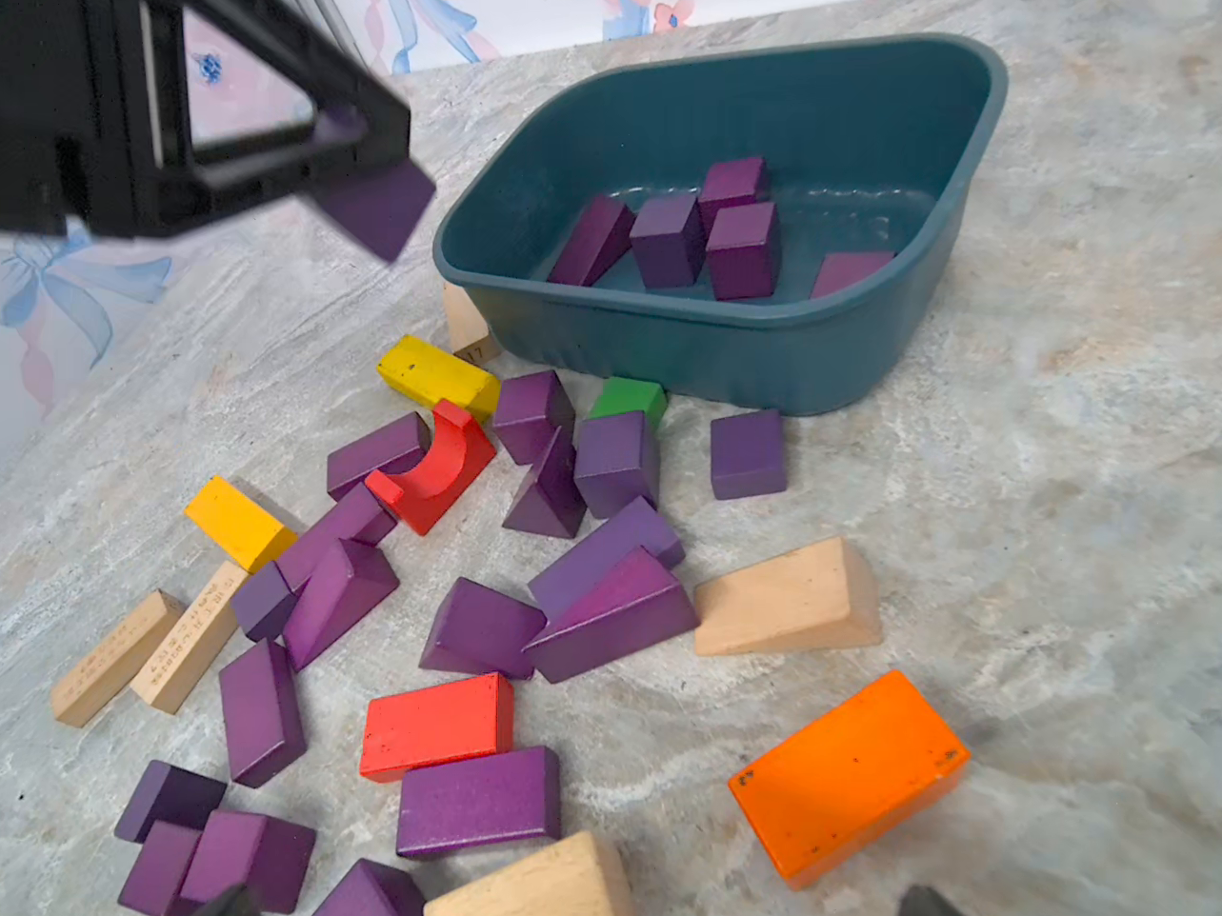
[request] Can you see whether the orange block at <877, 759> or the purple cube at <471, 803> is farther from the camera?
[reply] The purple cube
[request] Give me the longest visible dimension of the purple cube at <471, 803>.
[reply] 0.069 m
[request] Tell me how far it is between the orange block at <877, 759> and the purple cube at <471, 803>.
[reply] 0.152 m
